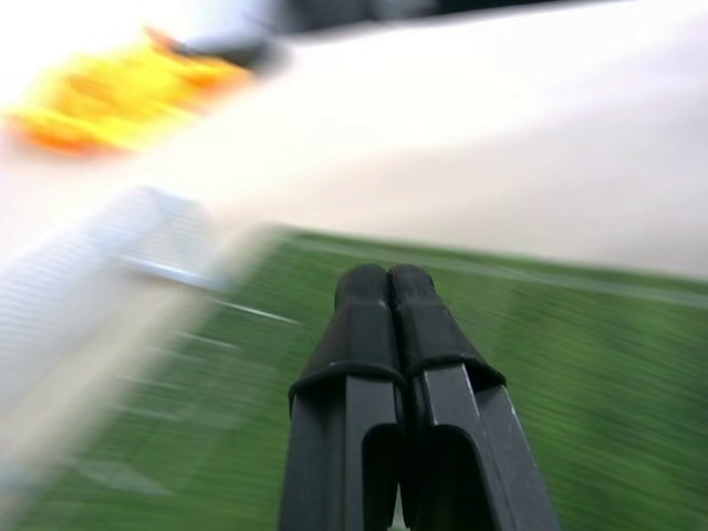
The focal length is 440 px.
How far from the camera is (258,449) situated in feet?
0.490

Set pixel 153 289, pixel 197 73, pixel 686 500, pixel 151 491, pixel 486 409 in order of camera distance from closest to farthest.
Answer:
pixel 486 409 → pixel 686 500 → pixel 151 491 → pixel 153 289 → pixel 197 73

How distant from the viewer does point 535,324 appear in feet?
0.546

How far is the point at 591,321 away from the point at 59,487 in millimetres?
203

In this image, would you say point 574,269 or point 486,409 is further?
point 574,269

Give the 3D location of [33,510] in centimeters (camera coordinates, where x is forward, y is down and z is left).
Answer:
(14.8, 8.4, 11.0)

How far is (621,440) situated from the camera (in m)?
0.124

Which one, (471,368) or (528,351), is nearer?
(471,368)

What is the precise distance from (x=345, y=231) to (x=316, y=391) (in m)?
0.194

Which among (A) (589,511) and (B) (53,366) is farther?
(B) (53,366)

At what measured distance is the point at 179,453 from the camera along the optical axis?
155 mm

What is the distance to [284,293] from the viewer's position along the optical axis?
0.219 meters

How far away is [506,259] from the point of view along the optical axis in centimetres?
20.2

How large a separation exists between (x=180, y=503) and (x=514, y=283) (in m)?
0.151

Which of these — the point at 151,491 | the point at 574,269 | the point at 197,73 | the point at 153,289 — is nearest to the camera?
the point at 151,491

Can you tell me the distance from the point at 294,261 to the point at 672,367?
172mm

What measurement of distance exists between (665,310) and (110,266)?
29.6cm

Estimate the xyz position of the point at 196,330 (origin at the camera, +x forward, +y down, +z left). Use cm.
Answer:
(21.1, 3.1, 7.6)

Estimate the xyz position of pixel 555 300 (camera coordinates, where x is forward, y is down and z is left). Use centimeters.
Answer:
(17.4, 1.3, -8.1)

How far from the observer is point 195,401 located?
17.4cm

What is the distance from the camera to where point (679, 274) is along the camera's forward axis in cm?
17.1

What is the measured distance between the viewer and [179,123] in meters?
0.504

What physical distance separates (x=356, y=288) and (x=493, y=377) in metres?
0.031
